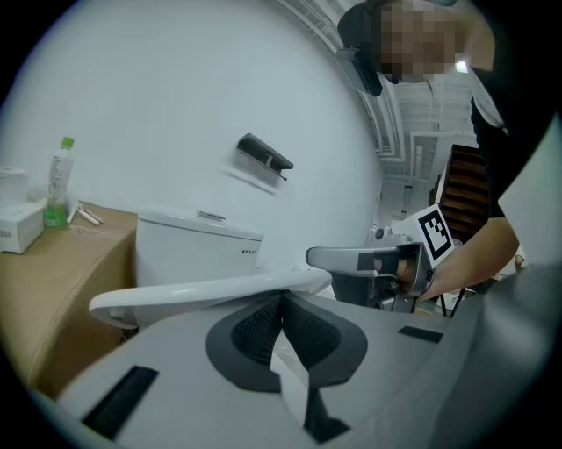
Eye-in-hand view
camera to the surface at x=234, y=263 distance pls 38.5 cm
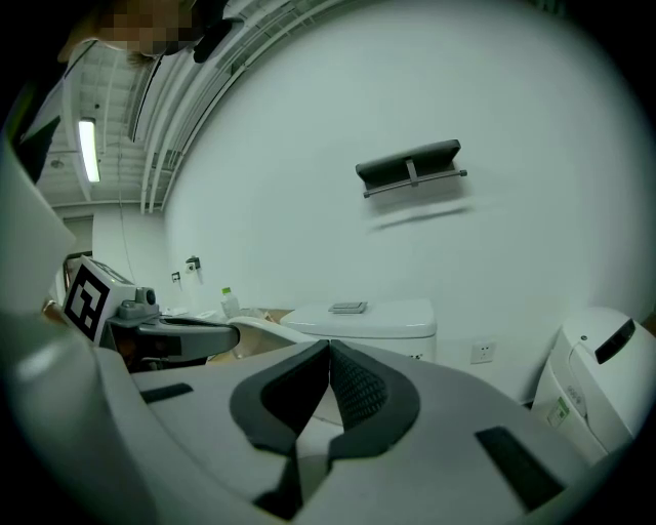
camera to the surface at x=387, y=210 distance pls 45.2 cm
